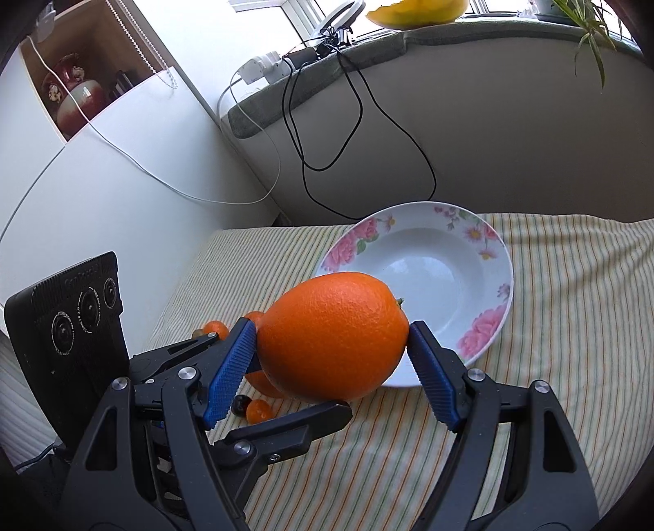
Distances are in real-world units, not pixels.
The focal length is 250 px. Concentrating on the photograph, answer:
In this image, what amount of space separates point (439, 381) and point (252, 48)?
0.854 meters

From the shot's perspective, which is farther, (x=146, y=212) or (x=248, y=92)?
(x=248, y=92)

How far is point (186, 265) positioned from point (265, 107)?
370 mm

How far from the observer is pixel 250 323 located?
111mm

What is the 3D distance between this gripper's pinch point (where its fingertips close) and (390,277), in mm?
127

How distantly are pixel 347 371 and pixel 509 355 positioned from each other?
0.143m

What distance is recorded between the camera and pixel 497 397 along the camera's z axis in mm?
57

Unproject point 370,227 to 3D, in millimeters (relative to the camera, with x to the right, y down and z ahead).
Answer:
(44, -32, 262)

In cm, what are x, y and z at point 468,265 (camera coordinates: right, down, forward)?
(12.2, 0.7, 19.6)

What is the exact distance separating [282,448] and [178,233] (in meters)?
0.507

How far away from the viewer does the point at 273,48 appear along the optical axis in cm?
59.7

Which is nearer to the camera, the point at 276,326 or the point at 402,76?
the point at 276,326

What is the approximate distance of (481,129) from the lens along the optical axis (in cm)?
31.0

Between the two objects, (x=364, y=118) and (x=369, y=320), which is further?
(x=364, y=118)

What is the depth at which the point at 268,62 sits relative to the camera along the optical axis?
37.5 cm

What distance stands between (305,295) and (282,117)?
44.5cm

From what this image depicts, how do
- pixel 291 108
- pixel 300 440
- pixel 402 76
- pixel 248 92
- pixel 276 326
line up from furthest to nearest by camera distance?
pixel 248 92, pixel 291 108, pixel 402 76, pixel 276 326, pixel 300 440

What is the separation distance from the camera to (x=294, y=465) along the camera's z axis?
0.158 meters

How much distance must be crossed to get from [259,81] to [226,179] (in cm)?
25.5

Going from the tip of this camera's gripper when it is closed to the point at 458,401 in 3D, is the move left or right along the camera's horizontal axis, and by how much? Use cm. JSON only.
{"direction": "right", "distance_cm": 4.0}

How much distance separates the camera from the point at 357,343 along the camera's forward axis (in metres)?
0.094

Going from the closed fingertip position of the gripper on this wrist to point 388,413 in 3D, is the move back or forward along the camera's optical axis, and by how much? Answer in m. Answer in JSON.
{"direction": "forward", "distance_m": 0.034}

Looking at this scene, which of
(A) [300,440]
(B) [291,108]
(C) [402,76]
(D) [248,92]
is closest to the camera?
(A) [300,440]

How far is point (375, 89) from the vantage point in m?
0.332

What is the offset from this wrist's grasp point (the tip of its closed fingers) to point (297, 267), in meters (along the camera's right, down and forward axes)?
(-0.040, -0.025, 0.189)

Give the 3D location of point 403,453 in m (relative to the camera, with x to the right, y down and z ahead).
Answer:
(0.055, 0.142, 0.137)

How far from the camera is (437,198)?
1.516 ft
